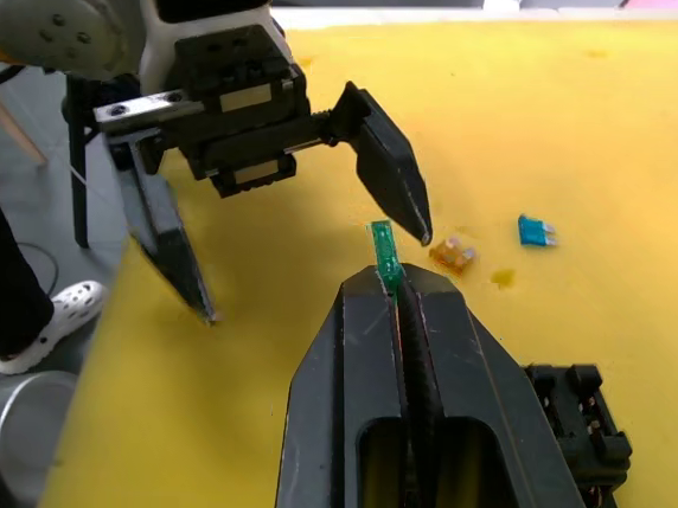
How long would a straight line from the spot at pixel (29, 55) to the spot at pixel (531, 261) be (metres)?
Approximately 0.276 metres.

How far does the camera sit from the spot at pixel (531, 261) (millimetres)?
Approximately 229 millimetres.

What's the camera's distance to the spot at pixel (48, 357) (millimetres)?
Approximately 1044 millimetres.

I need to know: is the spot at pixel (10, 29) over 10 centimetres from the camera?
Yes.

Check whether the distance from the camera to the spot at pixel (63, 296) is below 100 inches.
Yes.

